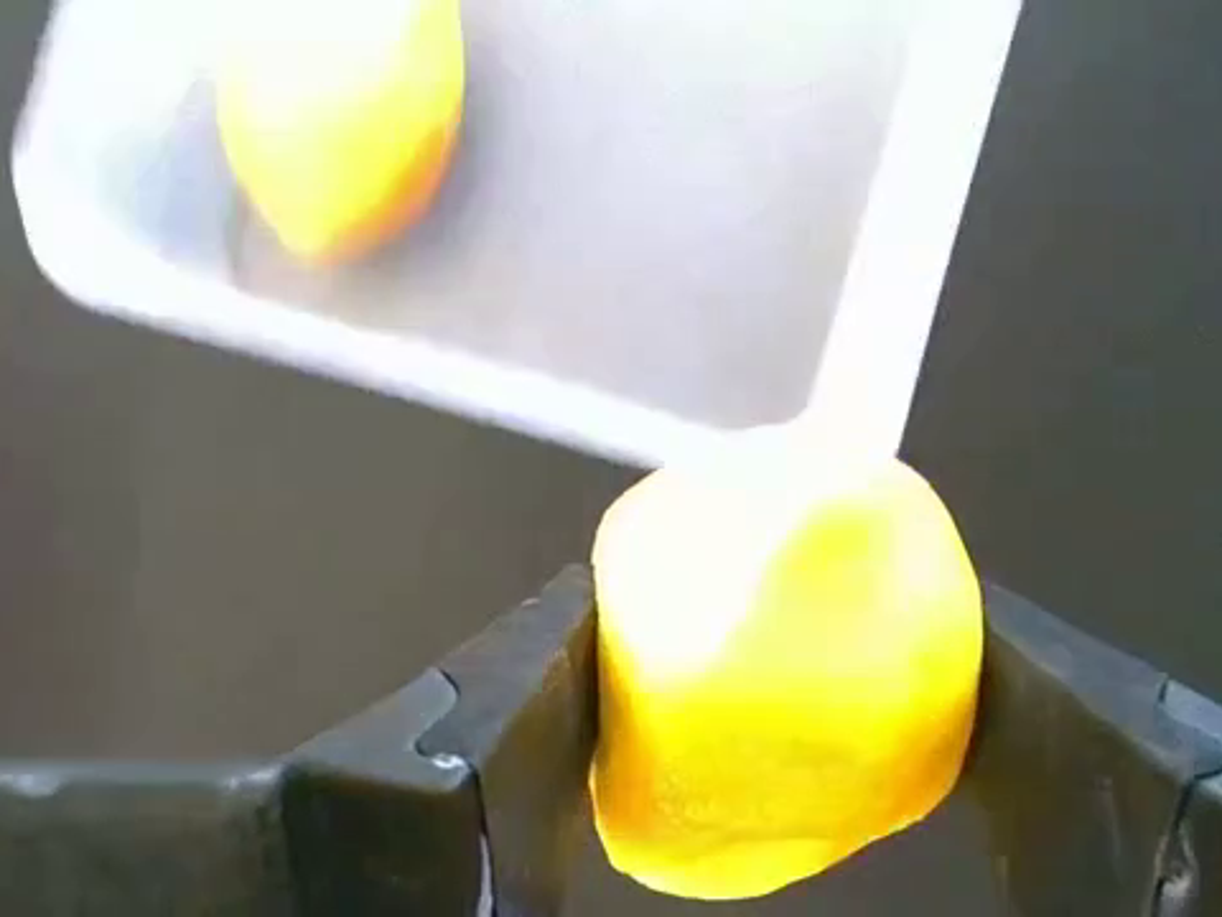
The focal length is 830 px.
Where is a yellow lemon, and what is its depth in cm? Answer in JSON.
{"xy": [339, 80], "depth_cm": 18.1}
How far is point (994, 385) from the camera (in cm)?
24.5
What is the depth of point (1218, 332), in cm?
25.0
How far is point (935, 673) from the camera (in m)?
0.081
